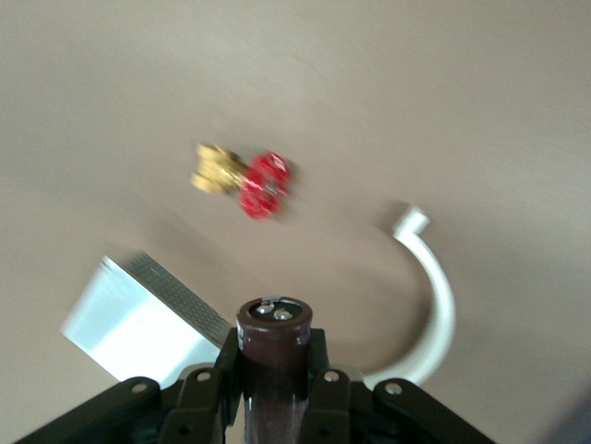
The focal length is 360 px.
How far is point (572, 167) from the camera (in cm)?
25.7
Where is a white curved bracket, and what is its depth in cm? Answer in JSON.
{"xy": [421, 361], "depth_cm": 28.9}
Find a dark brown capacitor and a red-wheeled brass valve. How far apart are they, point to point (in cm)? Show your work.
Dark brown capacitor: at (273, 324), depth ~ 12.9 cm
Red-wheeled brass valve: at (261, 182), depth ~ 25.7 cm
Offset across the image ~ 6.9 cm
Depth offset = 25.7 - 12.9 = 12.8 cm
Distance = sqrt(offset across the image**2 + depth offset**2) = sqrt(6.9**2 + 12.8**2) = 14.5 cm
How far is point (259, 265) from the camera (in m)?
0.318
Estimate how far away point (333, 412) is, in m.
0.092
